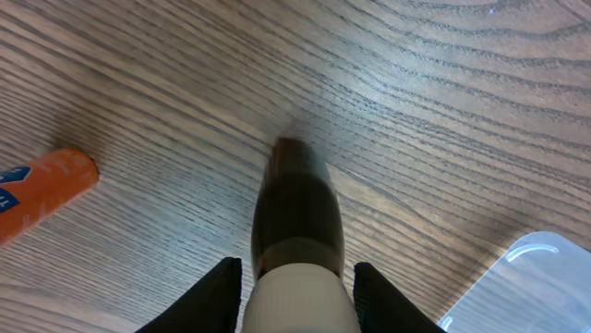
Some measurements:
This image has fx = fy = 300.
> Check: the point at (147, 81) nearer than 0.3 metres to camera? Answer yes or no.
yes
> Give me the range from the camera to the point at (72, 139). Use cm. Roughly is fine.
approx. 16 centimetres
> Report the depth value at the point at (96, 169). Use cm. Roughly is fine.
approx. 17 centimetres
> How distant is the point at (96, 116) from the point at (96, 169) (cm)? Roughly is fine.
approx. 3 centimetres
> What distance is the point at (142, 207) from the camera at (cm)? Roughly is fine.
approx. 17 centimetres
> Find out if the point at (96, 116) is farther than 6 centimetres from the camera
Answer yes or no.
yes
